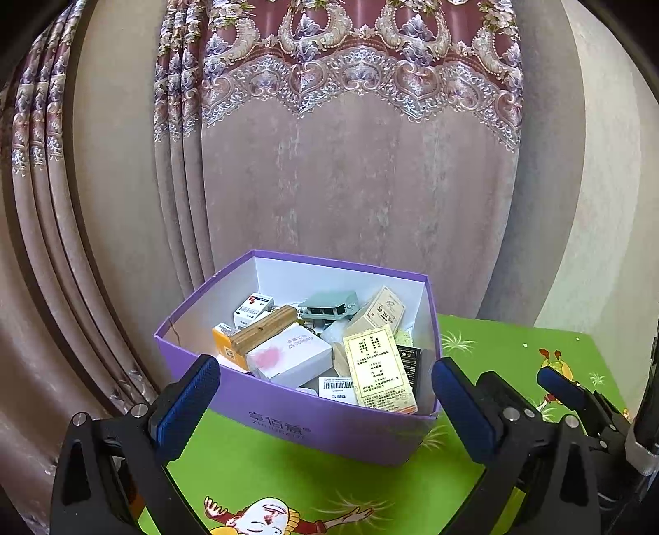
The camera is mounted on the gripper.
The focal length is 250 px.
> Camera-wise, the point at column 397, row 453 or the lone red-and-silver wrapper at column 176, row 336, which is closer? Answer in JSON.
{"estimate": null}
> The point at column 285, row 245 is how far from the camera? Report lengths in mm. A rough figure will do. Answer in JSON.
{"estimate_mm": 708}
> How far is the point at column 197, row 282 to the point at column 212, row 425? Report lengths in mm. A rough figure will do. Answer in JSON.
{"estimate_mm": 627}
